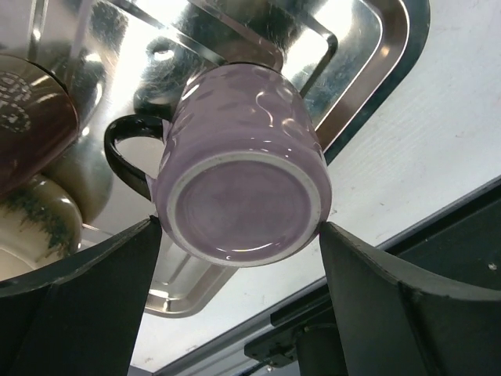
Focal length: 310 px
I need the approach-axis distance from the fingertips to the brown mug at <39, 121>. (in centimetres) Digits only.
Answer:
5.4
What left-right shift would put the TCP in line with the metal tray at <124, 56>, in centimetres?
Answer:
left 7.0
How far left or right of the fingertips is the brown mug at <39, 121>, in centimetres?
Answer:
left 11.2
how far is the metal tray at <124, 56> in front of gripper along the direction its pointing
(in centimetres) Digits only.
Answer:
9.2
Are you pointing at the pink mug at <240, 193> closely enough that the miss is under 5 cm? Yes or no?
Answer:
yes
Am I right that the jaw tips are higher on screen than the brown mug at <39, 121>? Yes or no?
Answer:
no
